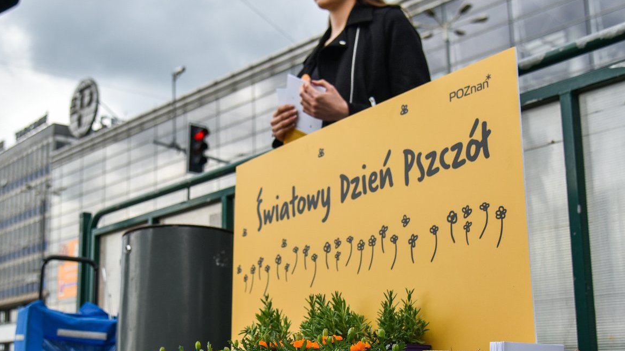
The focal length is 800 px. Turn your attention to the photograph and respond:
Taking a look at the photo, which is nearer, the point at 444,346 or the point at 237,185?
the point at 444,346

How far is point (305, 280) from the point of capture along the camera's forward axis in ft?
10.6

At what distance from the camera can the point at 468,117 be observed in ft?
8.79

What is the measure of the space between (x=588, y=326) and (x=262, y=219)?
4.89 feet

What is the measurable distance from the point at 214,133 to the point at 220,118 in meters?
0.92

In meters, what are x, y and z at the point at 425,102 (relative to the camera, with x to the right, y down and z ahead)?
(0.40, -0.26, 2.87)

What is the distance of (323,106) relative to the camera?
10.7 feet

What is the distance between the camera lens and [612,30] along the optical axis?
280cm

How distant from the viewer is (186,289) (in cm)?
378

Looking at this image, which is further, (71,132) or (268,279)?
(71,132)

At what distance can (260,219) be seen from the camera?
3.61m

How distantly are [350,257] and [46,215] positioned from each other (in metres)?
78.7

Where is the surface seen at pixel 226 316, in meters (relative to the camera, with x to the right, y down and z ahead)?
(-0.42, 0.69, 3.89)

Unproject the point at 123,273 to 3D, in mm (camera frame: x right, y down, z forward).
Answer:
(-938, 485, 3936)

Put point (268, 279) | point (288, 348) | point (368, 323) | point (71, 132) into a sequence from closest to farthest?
point (288, 348) → point (368, 323) → point (268, 279) → point (71, 132)

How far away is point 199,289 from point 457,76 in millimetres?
1719

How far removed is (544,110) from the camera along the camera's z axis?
9.89 ft

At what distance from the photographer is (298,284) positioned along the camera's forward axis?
10.7 ft

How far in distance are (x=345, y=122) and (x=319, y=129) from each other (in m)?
0.23

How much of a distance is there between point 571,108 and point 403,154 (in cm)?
60

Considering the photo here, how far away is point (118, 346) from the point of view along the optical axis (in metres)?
3.87

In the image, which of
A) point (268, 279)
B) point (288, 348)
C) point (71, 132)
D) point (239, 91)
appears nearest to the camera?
point (288, 348)

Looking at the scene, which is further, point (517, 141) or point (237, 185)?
point (237, 185)
